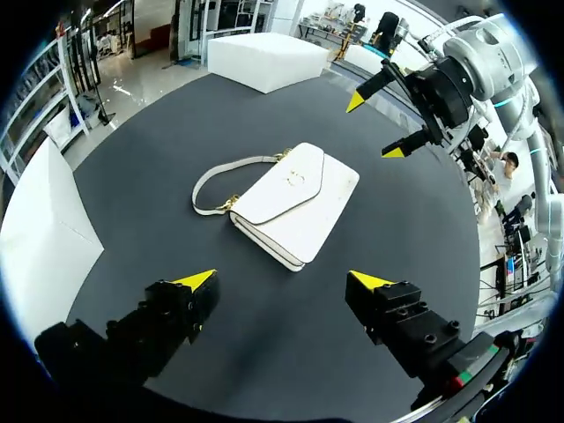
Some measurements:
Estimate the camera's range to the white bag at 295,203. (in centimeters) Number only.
26.9
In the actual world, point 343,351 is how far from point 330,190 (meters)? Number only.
0.273
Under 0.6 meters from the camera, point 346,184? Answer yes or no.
yes
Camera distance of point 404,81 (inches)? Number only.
6.4
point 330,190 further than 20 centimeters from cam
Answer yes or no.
yes
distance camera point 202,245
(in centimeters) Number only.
27.0
